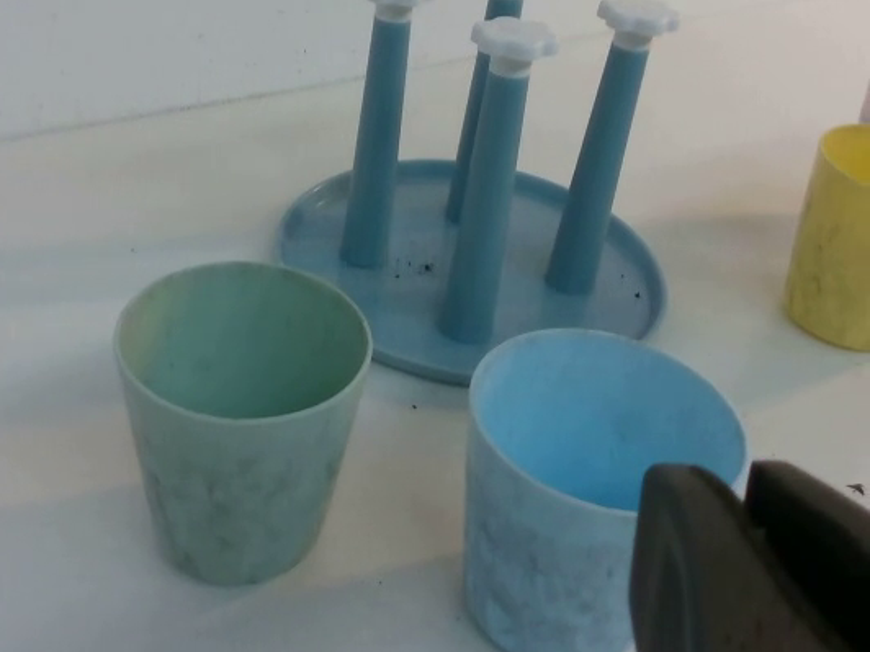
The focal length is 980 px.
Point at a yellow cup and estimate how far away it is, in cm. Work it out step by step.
Position in the image: (828, 283)
Edges: (827, 133), (827, 342)
Span in pixels = 342 - 133 = 209 px
Actual span ≈ 9.8 cm
Depth = focal length * actual span / span in pixels = 980 * 9.8 / 209 = 46.0 cm
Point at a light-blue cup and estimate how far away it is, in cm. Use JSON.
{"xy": [578, 409], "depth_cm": 31.4}
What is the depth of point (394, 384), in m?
0.415
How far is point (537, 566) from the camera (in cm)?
27.7
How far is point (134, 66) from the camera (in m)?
0.578
